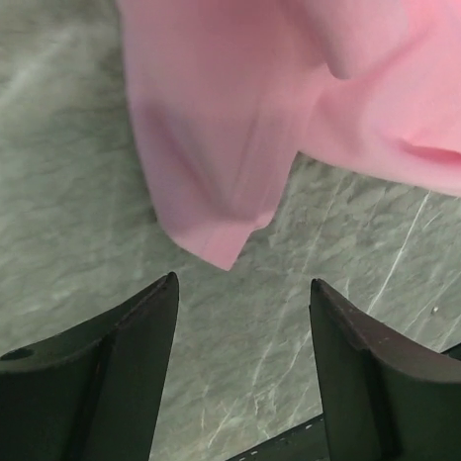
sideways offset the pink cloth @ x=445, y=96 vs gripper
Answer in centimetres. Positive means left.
-8.8
